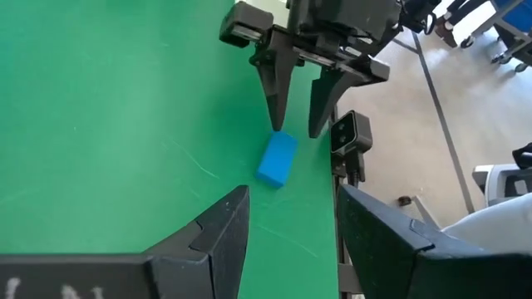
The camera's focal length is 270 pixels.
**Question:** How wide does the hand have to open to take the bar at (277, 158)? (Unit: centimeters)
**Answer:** 3.1

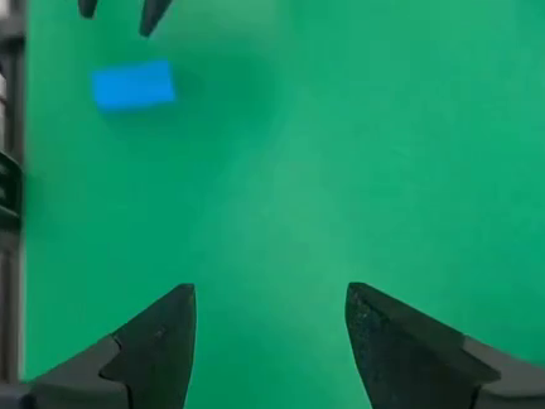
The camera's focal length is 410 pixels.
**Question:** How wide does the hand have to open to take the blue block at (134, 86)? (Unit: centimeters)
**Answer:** 3.4

